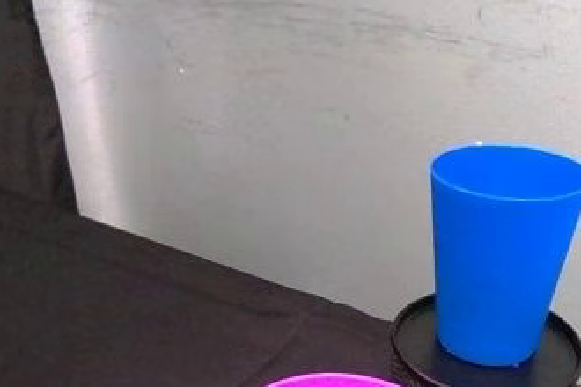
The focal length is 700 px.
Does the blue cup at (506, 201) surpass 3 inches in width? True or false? False.
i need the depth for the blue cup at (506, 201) Close to 10.0 inches.
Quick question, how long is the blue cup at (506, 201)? close to 3.7 inches
